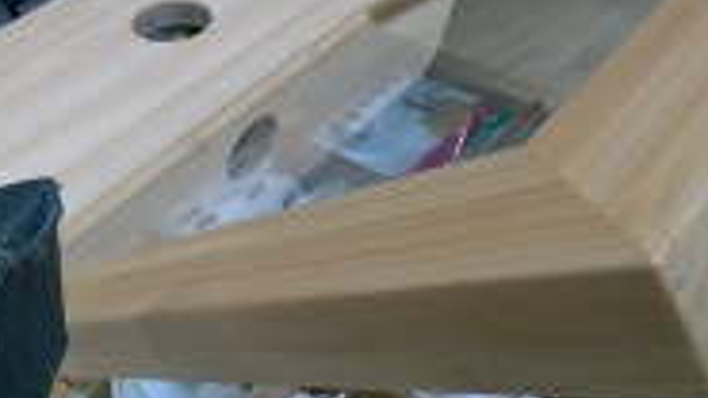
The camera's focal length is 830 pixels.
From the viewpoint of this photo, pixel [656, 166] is 3.1 inches away.
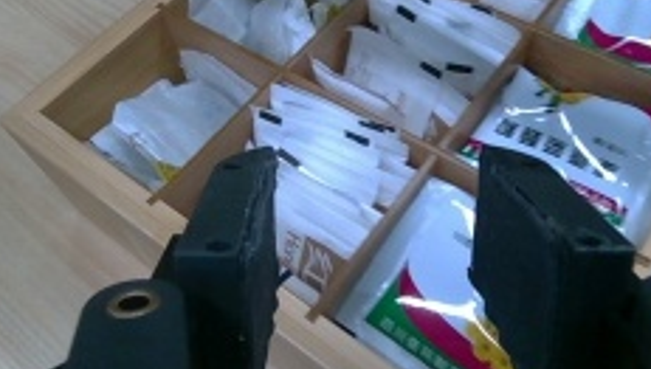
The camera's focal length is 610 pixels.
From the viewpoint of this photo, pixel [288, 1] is 10.0 inches away.
